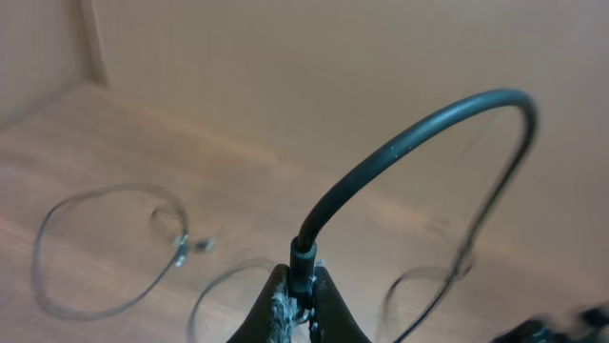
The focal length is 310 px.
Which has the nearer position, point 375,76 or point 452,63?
point 452,63

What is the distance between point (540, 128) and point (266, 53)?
0.520 m

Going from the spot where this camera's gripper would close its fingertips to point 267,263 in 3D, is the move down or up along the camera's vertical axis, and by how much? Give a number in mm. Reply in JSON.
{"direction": "down", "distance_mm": 128}

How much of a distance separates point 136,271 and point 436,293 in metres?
0.540

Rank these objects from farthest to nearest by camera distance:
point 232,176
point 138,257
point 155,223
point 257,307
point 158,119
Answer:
point 158,119, point 232,176, point 155,223, point 138,257, point 257,307

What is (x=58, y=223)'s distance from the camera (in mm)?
501

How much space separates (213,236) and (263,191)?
0.144m

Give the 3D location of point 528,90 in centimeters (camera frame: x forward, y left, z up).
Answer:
(51.5, -37.6, 13.9)

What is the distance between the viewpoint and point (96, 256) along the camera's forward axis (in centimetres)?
48.3

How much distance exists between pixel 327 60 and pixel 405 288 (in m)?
0.455

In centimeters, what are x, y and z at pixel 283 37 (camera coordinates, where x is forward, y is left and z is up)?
(56.6, 4.1, 24.8)

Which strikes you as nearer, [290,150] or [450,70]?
[450,70]

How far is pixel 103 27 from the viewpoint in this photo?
2.133 feet

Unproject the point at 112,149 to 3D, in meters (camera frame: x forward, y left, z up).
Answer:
(0.626, 0.393, 0.048)

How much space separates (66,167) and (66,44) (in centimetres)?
31.6

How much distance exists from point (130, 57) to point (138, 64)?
19 millimetres

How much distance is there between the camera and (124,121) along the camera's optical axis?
2.240 feet

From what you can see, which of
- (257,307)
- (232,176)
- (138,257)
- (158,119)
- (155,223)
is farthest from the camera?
(158,119)

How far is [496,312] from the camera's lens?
0.607m

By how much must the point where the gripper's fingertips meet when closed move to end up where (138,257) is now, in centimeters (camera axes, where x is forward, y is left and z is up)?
(40.4, 27.0, -10.4)

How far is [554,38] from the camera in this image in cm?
45.9

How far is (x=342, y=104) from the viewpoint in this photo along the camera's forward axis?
62.4 centimetres

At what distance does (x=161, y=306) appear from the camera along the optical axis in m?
0.462

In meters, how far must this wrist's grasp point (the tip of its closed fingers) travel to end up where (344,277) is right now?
0.507

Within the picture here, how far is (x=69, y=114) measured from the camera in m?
0.657

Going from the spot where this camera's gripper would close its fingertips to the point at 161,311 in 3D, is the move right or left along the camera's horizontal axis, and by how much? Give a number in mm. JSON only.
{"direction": "left", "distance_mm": 213}

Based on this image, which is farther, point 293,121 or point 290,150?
point 290,150
